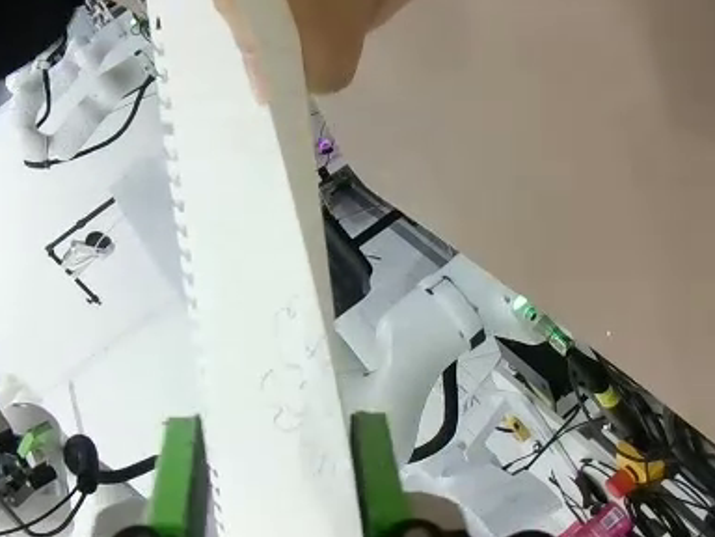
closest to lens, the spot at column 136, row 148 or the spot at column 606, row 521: spot at column 606, row 521
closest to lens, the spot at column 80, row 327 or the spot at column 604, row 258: spot at column 604, row 258
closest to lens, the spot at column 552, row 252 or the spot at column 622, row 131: spot at column 622, row 131
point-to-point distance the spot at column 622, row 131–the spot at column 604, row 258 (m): 0.13
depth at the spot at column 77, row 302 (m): 2.76
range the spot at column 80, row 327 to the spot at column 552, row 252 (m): 2.64
